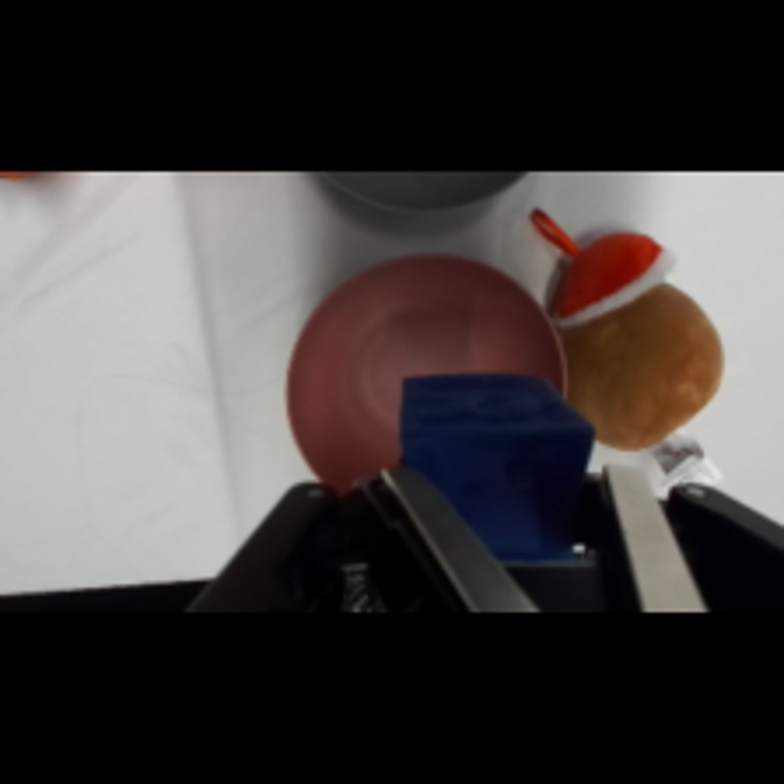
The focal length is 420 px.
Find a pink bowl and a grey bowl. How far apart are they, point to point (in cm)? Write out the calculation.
Pink bowl: pixel (393, 323), depth ≈ 29.4 cm
Grey bowl: pixel (411, 190), depth ≈ 26.2 cm
Difference across the image ≈ 7.8 cm
Depth difference = 29.4 − 26.2 = 3.2 cm
Distance = √(difference across the image² + depth difference²) = √(7.8² + 3.2²) = 8.4 cm
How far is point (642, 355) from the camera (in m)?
0.251
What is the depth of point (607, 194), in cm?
28.5
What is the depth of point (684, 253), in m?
0.298
